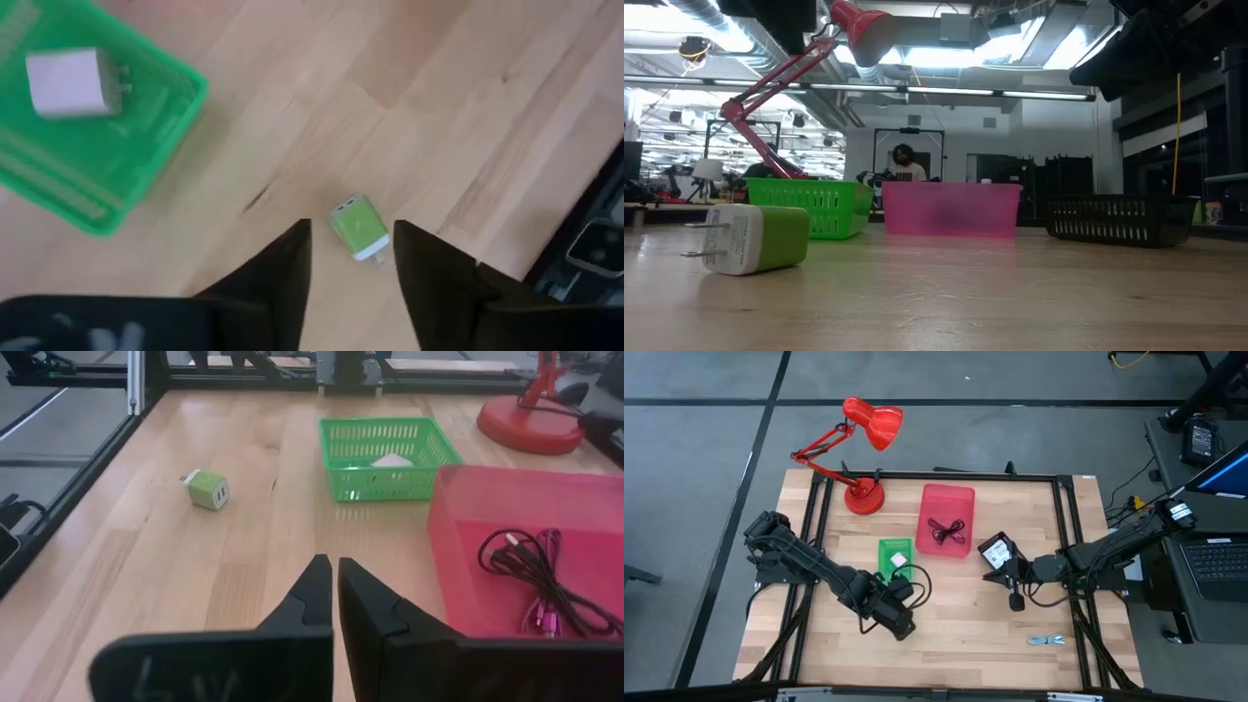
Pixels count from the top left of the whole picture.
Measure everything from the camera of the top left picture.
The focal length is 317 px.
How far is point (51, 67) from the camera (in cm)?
19.9
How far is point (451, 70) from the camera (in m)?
0.269
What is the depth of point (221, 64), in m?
0.244
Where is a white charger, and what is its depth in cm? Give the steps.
Location: (70, 81)
Endpoints: (71, 50), (78, 115)
Apparent span = √((78 − 71)² + (115 − 50)²) = 65 px
True span ≈ 4.1 cm
Distance = focal length × true span ÷ apparent span = 317 × 4.1 ÷ 65 = 20.0 cm
